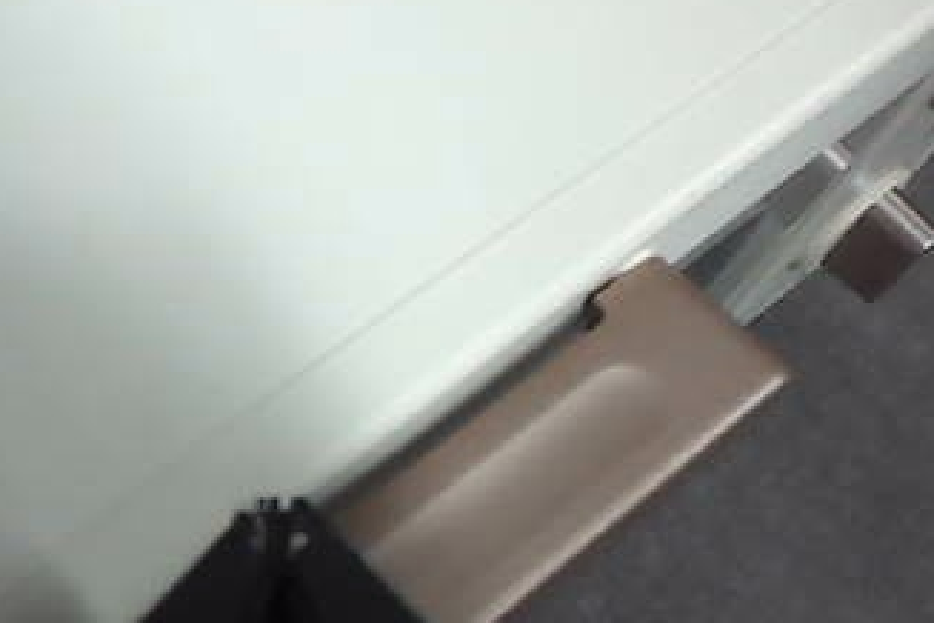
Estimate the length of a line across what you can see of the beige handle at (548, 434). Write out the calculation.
Actual size ≈ 2.2 cm
Edge pixels: (508, 386), (620, 519)
Size in pixels = √((620 - 508)² + (519 - 386)²) = 174 px
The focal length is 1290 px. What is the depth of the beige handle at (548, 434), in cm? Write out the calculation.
Depth = focal length × actual size / size in pixels = 1290 × 2.2 / 174 = 16.3 cm
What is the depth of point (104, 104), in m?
0.18
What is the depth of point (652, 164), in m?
0.18
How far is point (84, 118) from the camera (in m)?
0.18
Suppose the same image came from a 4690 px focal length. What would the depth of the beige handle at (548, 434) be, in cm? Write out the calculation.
Depth = focal length × actual size / size in pixels = 4690 × 2.2 / 174 = 59.3 cm
